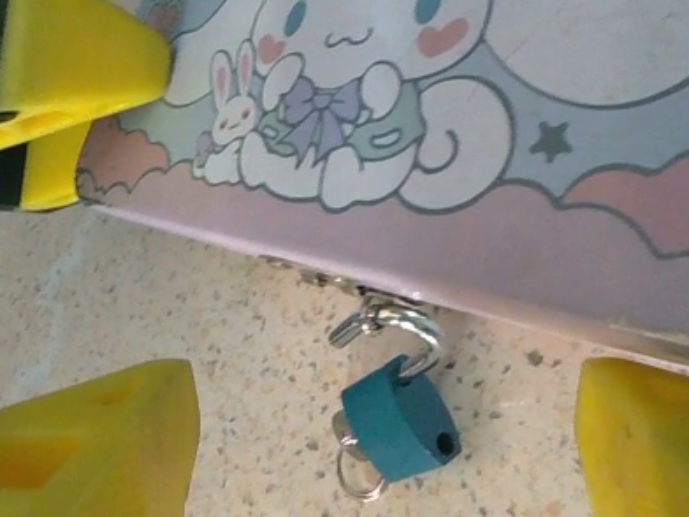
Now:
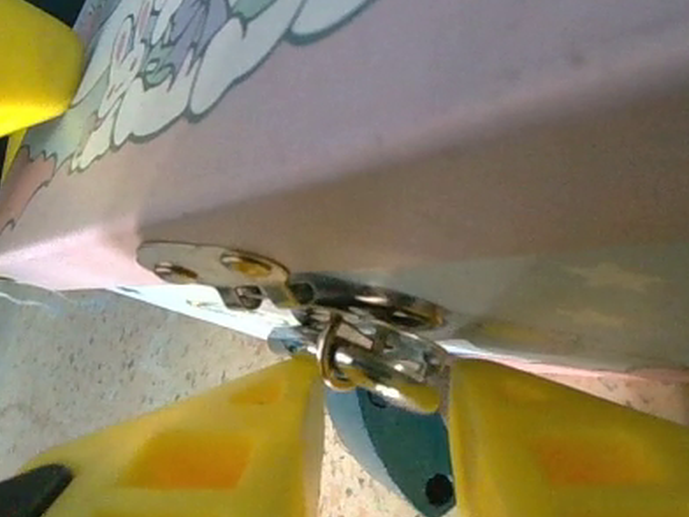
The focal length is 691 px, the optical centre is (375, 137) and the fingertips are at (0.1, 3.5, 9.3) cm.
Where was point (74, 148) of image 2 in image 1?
[192, 156]
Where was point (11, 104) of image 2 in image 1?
[127, 93]
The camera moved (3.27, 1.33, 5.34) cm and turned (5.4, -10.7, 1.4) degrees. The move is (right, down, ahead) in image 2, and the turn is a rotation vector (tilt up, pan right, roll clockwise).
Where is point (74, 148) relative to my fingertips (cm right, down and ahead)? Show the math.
Same point in image 1: (192, 156)
Lens distortion: small
Without the rotation = (192, 156) rotated by (-5.4, 10.7, -1.4) degrees = (326, 223)
Parallax in x = 326 − 74 = 252 px
Pixels from centre = 326 − 375 = -49 px
Depth = (focal length × move right − pixels from centre × move ahead) / parallax = (691 × 3.27 − (-49) × 5.34) / 252 = (2259.57 − (-261.66)) / 252 = 2521.23 / 252 = 10.0 cm
Right of the camera = (x − centre x) × depth / focal length = (74 − 375) × 10.0 / 691 = -4.4 cm
Down from the camera = (y − centre y) × depth / focal length = (148 − 137) × 10.0 / 691 = 0.2 cm
From the fingertips = (right, down, depth) − fingertips = (-4.4, 0.2, 10.0) − (0.1, 3.5, 9.3) = (-4.5, -3.3, 0.7) cm
Between the fingers? no
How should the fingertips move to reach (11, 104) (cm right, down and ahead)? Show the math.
Same point in image 1: (127, 93)
Lens distortion: small
Without the rotation = (127, 93) rotated by (-5.4, 10.7, -1.4) degrees = (265, 163)
Parallax in x = 265 − 11 = 254 px
Pixels from centre = 265 − 375 = -110 px
Depth = (focal length × move right − pixels from centre × move ahead) / parallax = (691 × 3.27 − (-110) × 5.34) / 254 = (2259.57 − (-587.4)) / 254 = 2846.97 / 254 = 11.2 cm
Right of the camera = (x − centre x) × depth / focal length = (11 − 375) × 11.2 / 691 = -5.9 cm
Down from the camera = (y − centre y) × depth / focal length = (104 − 137) × 11.2 / 691 = -0.5 cm
From the fingertips = (right, down, depth) − fingertips = (-5.9, -0.5, 11.2) − (0.1, 3.5, 9.3) = (-6.0, -4.0, 1.9) cm
Between the fingers? no
